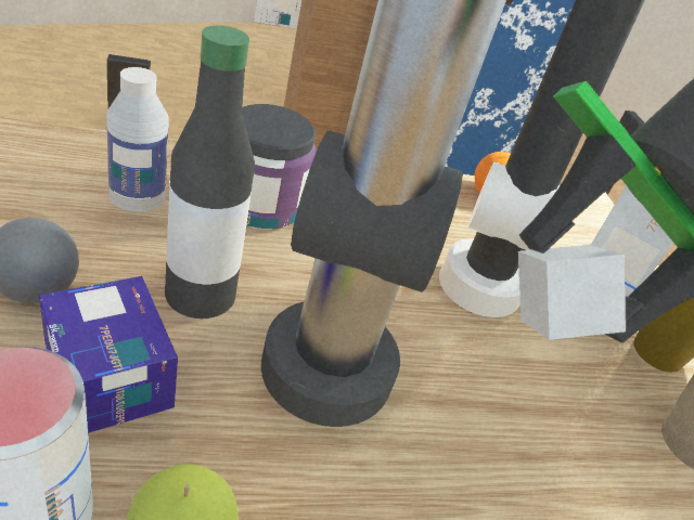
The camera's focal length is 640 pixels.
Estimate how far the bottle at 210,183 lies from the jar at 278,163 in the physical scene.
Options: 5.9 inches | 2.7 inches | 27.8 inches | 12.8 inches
5.9 inches

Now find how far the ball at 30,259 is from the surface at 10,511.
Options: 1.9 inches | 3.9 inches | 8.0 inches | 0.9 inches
8.0 inches

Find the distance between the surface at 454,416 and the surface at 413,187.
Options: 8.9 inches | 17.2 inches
8.9 inches

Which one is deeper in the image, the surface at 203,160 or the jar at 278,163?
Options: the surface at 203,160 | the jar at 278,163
the jar at 278,163

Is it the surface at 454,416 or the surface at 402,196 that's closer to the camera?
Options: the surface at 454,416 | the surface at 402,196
the surface at 402,196

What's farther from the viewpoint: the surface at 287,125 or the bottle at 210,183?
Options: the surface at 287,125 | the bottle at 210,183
the surface at 287,125

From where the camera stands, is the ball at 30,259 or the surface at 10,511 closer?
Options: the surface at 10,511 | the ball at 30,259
the surface at 10,511

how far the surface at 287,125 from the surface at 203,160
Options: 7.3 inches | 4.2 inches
7.3 inches

